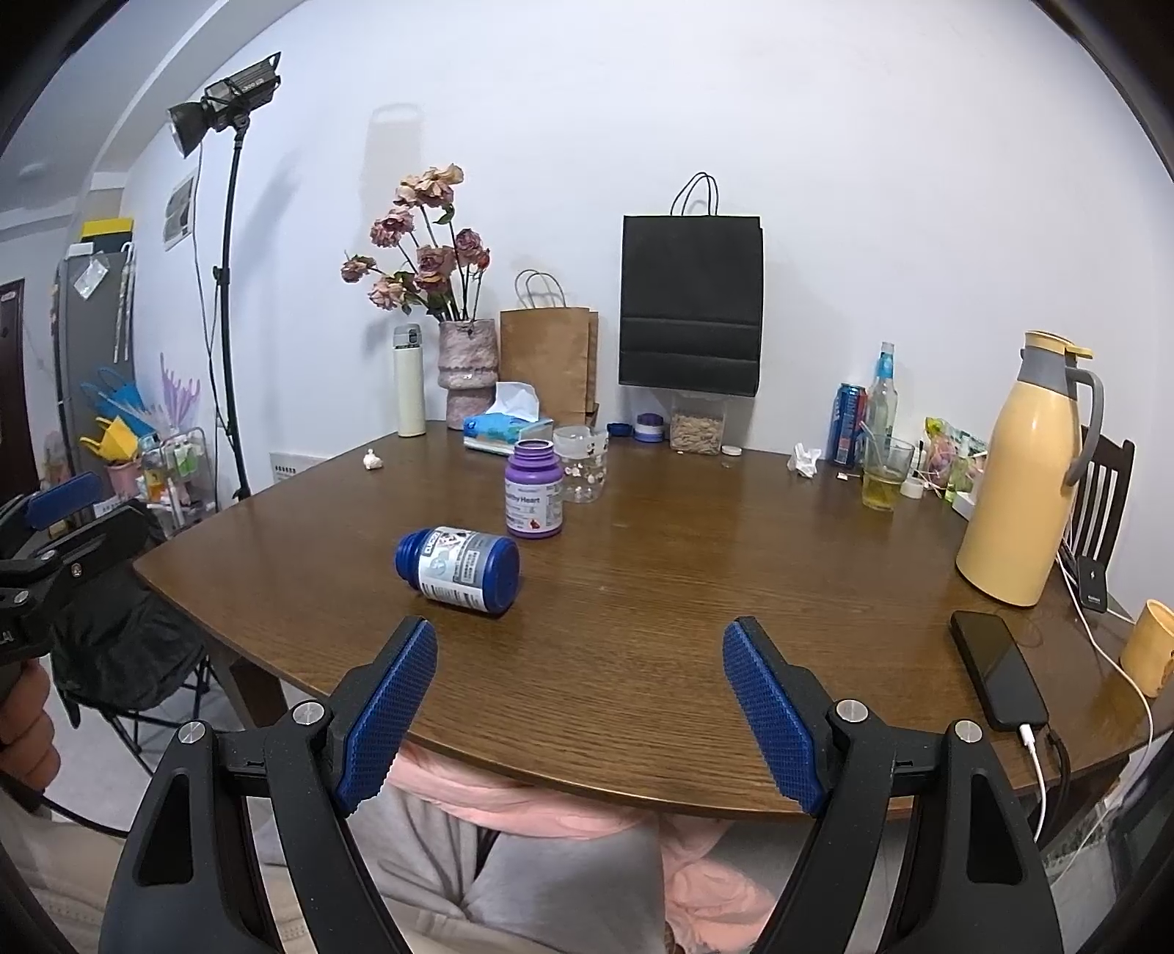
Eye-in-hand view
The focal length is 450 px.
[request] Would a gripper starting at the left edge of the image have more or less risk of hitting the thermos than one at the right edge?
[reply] more
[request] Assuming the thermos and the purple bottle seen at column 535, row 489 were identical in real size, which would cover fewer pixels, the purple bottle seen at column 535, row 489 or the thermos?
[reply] the thermos
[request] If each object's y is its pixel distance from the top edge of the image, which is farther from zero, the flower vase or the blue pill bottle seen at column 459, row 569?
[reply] the blue pill bottle
